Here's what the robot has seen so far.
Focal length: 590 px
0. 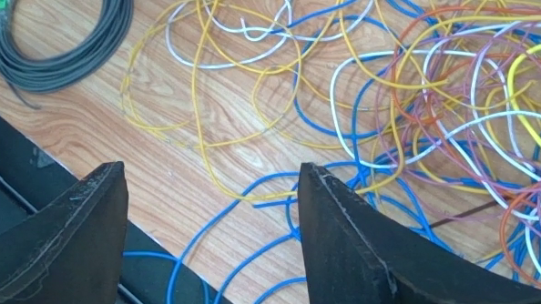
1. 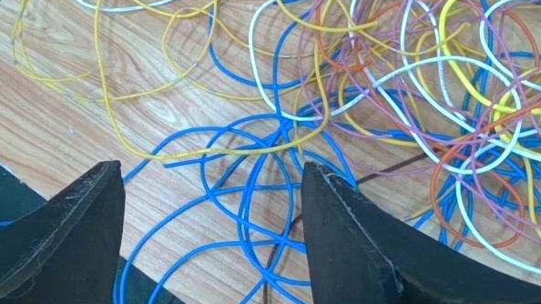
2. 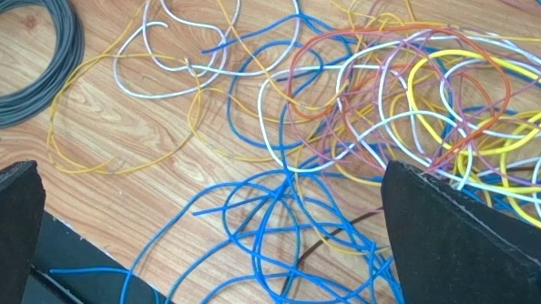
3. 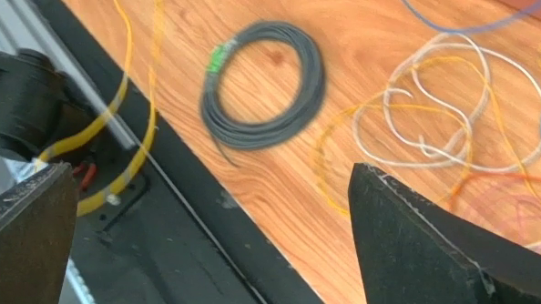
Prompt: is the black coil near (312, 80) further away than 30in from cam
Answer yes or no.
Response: no

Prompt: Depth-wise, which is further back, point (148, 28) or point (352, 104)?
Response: Point (148, 28) lies farther out.

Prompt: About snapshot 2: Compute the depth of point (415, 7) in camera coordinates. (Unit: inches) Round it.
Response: Depth: 15in.

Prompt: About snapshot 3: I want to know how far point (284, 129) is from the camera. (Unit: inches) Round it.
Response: That's 20in.

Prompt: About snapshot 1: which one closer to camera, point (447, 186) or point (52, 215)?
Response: Point (52, 215), I think.

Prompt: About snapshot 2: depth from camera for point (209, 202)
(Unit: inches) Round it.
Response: Depth: 15in.

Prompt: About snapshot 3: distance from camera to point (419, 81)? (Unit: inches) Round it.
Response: The camera is 19in from point (419, 81).

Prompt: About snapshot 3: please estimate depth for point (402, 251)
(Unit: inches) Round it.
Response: Depth: 4in.

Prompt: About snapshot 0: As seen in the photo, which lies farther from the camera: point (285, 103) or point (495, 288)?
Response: Point (285, 103) is further away.

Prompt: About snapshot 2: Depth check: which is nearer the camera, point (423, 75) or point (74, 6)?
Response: Point (423, 75), by the look of it.

